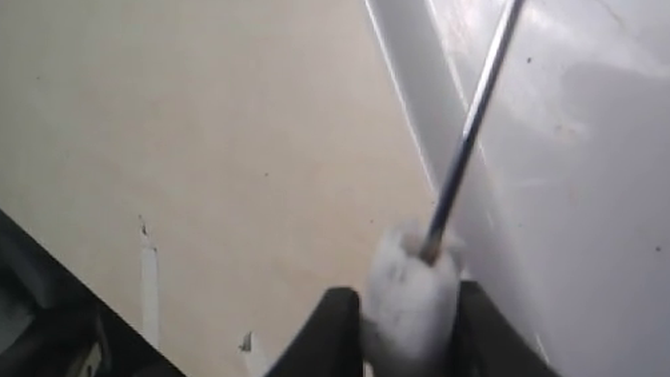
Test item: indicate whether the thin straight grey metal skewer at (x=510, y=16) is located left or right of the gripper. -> From what I can see, right.
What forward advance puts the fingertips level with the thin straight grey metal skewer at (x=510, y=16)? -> The thin straight grey metal skewer at (x=510, y=16) is 0.09 m ahead.
